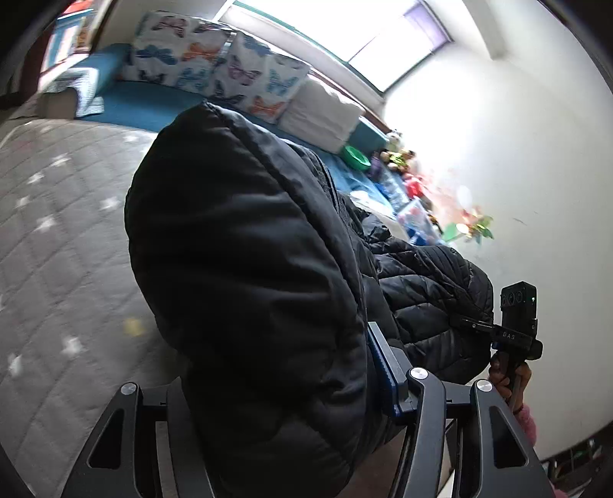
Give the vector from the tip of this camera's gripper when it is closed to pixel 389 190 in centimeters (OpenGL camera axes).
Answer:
(81.7, 79.3, -203.3)

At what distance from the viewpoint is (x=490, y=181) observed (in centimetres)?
156.7

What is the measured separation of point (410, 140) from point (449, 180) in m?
0.71

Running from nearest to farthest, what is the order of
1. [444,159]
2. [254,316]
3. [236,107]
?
[254,316] < [236,107] < [444,159]

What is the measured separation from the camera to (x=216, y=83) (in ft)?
3.77

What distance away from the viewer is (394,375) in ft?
0.26

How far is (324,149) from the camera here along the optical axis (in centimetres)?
191.6

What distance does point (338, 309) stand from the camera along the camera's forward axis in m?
0.07

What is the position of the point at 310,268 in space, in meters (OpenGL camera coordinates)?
(0.001, 0.000, -0.070)

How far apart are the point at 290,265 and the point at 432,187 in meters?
2.47

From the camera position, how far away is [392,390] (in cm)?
7.4

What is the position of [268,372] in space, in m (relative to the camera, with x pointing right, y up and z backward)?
(-0.011, -0.030, -0.062)

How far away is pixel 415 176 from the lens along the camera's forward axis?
2.19m

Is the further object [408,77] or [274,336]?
[408,77]

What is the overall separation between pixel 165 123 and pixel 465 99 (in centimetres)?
279.3

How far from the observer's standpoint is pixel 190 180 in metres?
0.06

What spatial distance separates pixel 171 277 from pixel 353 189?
1.85 meters

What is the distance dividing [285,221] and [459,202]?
2323mm

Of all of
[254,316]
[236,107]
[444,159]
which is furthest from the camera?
[444,159]

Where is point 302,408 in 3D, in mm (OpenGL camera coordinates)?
(-1, -44, -65)

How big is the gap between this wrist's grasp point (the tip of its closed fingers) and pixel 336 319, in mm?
59

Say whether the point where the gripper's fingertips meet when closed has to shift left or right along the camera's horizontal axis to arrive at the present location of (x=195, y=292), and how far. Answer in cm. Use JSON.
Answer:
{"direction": "left", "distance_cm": 3.0}

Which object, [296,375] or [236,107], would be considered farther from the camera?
[236,107]

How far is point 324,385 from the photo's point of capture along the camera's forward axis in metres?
0.07

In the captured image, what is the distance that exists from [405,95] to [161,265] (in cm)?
332.1

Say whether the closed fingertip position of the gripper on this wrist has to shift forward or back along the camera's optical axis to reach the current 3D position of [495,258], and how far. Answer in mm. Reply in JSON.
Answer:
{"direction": "forward", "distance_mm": 1429}
